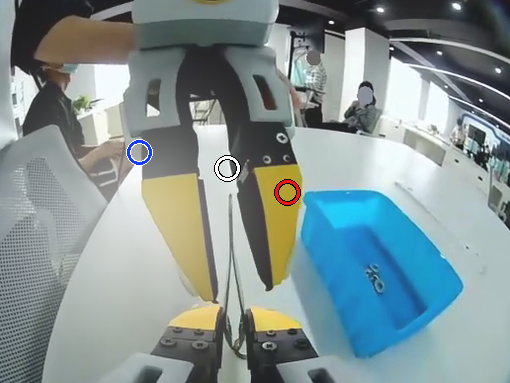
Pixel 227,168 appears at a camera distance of 383 millimetres.
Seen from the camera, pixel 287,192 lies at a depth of 80 millimetres.
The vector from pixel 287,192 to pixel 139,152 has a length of 61 millimetres.
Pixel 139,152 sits 73 millimetres from the camera.
